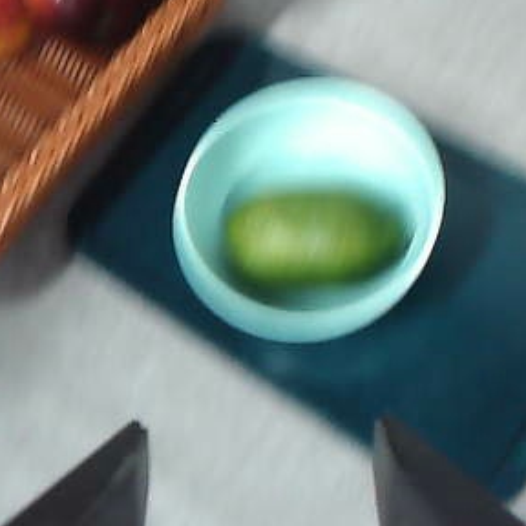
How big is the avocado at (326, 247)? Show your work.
Real size: about 8.4 cm
Opposite edges: (221, 247), (404, 247)
Size in the image = 404 - 221 = 183 px
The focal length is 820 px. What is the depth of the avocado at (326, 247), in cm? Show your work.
Distance = focal length * real size / size in the image = 820 * 8.4 / 183 = 37.6 cm
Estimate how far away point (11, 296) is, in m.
0.442
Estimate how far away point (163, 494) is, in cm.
39.3
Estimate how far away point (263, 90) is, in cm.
45.5
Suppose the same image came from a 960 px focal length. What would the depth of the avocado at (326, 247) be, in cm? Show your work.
Distance = focal length * real size / size in the image = 960 * 8.4 / 183 = 44.1 cm
